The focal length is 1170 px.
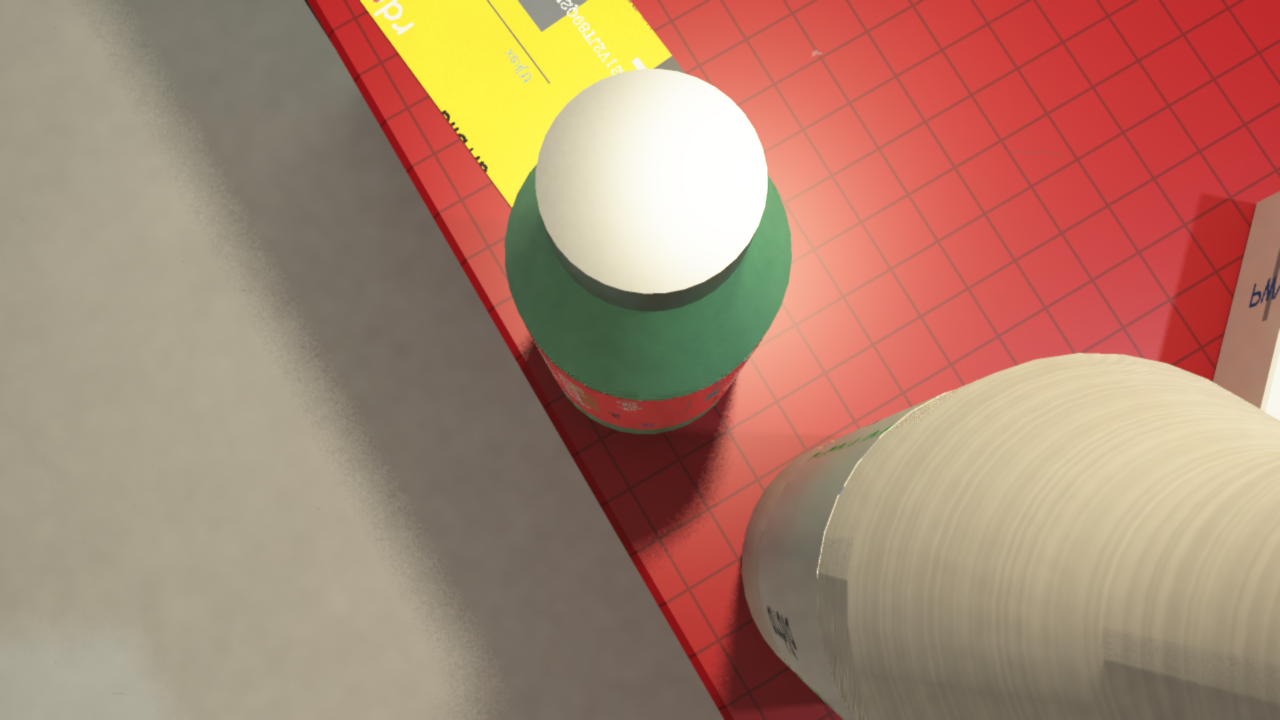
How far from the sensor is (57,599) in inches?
34.98

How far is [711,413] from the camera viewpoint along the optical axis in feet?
0.908

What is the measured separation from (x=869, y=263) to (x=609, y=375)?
0.118m

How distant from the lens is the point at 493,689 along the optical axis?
880 mm

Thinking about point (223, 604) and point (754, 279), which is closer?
point (754, 279)

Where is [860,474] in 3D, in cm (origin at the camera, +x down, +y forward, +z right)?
(1.5, 15.3, 2.9)

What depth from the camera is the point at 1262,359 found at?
0.257 meters

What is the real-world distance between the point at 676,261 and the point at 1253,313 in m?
0.179

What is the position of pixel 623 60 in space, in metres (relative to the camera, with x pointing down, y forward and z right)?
(-0.074, 0.288, -0.004)

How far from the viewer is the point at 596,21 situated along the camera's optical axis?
289mm

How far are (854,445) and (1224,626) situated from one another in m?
0.101

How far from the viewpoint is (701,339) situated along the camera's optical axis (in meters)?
0.176

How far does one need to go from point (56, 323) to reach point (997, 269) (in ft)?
2.744

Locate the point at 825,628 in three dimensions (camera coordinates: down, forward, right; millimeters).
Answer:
(35, 153, 24)

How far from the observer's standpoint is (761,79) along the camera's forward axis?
0.288 metres

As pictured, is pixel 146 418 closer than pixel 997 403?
No

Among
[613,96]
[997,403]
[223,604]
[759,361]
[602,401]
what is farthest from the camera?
[223,604]

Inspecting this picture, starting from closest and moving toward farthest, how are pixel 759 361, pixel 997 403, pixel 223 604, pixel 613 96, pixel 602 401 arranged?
pixel 997 403 → pixel 613 96 → pixel 602 401 → pixel 759 361 → pixel 223 604

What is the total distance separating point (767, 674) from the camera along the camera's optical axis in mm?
268

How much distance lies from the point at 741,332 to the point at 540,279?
0.032 metres

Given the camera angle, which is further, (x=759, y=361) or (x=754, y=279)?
(x=759, y=361)

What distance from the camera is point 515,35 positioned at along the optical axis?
0.288 metres

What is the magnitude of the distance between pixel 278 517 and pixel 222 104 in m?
0.335
